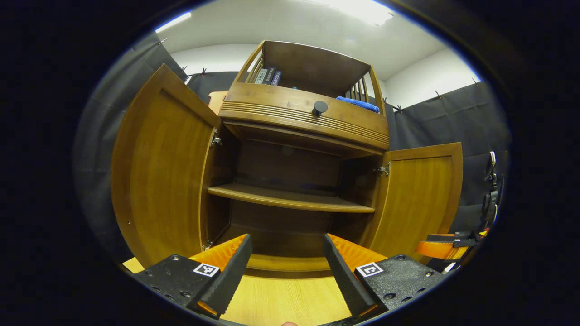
Depth reading at the wooden shoe cabinet at (299, 136)? Report lengths in cm. Number only. -> 41
Checking: how far is the black knob at (319, 107) from my camera right now? Report lengths in cm. Number only. -> 36
Which object lies further away from the lens, the spot at (317, 166) or the blue cloth at (358, 103)? -> spot at (317, 166)
What is the distance between the camera and the spot at (195, 145)? Report lengths in cm. Number only. -> 29
